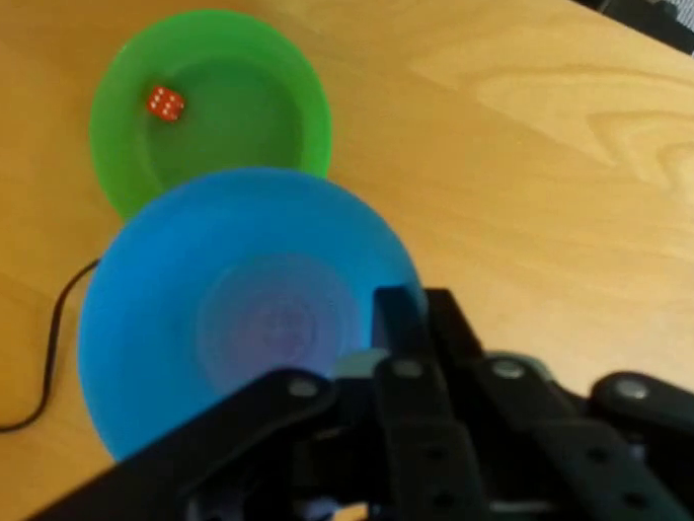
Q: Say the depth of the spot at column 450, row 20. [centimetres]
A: 39.7 cm
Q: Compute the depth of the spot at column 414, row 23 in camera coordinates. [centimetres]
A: 39.7 cm
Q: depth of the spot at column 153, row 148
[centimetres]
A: 40.0 cm
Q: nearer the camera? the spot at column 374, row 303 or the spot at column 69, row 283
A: The spot at column 374, row 303
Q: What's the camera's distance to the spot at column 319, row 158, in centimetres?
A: 36.3 cm
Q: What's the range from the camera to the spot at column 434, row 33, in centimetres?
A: 39.7 cm
